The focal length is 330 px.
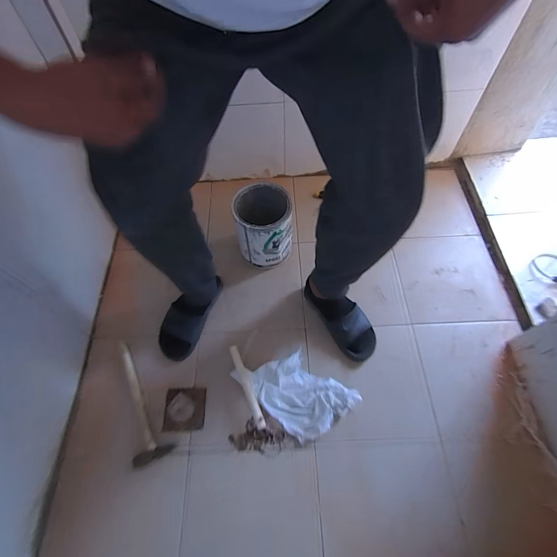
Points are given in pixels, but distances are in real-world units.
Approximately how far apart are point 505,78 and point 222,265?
3.459 ft

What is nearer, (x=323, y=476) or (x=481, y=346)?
(x=323, y=476)

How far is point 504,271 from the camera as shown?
1.005m

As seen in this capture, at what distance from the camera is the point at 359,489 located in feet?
2.531

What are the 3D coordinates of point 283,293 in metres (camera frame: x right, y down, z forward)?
(0.014, 0.046, 0.997)

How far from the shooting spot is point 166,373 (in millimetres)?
896

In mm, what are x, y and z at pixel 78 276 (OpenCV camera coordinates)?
(-519, -5, 857)

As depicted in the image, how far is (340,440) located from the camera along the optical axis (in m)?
0.824

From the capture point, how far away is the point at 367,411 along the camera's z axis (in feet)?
2.815

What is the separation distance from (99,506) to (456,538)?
31.24 inches

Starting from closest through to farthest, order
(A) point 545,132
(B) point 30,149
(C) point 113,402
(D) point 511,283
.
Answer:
1. (B) point 30,149
2. (C) point 113,402
3. (D) point 511,283
4. (A) point 545,132

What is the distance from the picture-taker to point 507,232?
1.774 metres

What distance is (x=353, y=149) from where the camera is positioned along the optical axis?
450 mm

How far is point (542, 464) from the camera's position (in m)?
0.769

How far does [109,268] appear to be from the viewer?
1013mm

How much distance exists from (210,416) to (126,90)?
0.759 meters

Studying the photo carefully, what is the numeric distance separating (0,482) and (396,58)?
918 millimetres

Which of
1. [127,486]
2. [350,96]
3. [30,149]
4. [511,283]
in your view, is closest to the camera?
[350,96]

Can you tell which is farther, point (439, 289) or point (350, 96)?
point (439, 289)

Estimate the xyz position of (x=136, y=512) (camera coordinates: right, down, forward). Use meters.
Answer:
(-0.324, 0.534, 0.752)

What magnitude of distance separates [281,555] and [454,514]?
396 mm

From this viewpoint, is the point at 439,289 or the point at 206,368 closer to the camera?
the point at 206,368

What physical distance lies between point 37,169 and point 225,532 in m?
0.915
